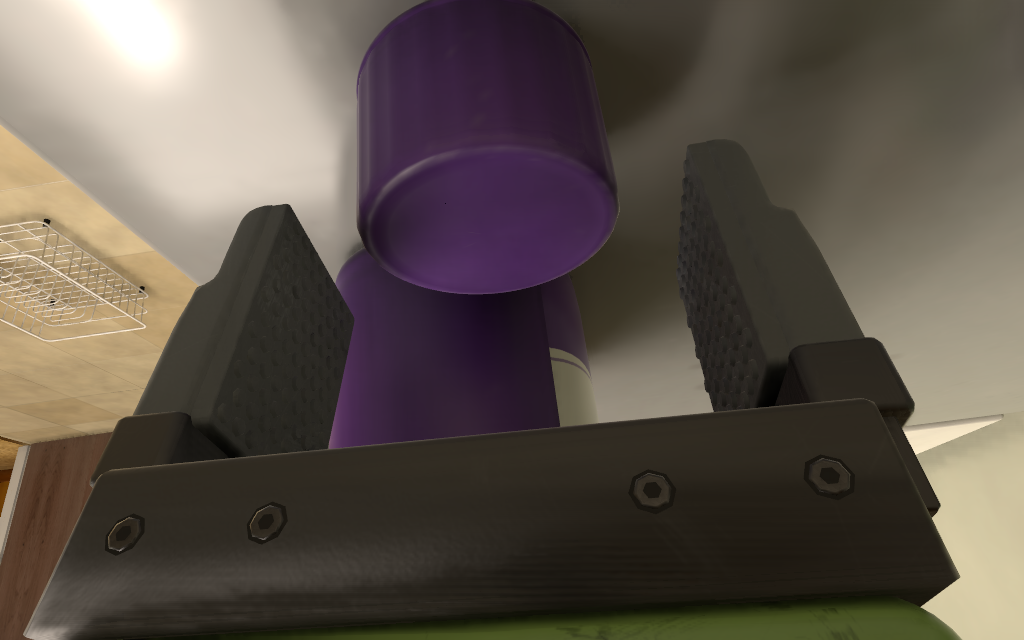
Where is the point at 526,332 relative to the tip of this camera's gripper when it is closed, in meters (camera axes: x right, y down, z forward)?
(0.008, 0.021, 0.041)

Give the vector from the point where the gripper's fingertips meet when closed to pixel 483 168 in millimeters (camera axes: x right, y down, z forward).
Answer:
(-2, -11, -22)

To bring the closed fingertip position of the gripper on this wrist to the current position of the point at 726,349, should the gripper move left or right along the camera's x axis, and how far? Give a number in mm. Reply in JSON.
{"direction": "right", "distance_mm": 39}

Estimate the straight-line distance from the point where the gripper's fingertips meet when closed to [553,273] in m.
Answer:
0.021

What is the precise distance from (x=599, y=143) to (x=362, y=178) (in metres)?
0.048

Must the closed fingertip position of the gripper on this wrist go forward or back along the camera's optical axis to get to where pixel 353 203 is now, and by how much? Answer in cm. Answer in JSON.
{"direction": "forward", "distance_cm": 4.5}

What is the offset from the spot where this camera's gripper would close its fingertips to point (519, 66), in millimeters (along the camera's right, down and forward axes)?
(5, -31, -18)

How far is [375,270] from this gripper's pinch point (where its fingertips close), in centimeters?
6.5

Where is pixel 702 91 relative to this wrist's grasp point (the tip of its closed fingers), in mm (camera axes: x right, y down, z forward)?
(52, -41, 20)

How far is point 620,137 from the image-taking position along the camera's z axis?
0.531 ft

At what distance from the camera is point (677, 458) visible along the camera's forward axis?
0.064m

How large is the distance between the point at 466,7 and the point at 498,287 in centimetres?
6.3

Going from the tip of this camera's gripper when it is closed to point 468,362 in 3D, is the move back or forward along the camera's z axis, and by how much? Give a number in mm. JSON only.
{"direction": "forward", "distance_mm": 33}

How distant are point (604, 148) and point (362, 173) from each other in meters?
0.050

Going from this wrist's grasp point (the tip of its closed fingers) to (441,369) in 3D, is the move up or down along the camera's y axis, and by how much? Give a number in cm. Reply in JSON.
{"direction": "down", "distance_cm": 3.1}

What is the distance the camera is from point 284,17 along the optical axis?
0.393 feet

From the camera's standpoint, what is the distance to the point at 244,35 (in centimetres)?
12.2

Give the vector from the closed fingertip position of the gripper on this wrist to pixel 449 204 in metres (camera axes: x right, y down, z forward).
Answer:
(-0.009, -0.006, -0.014)

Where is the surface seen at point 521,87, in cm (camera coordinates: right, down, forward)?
(0.2, -4.3, 10.9)

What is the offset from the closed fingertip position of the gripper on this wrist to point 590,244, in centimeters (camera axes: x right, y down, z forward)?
(2.1, 0.0, 0.5)
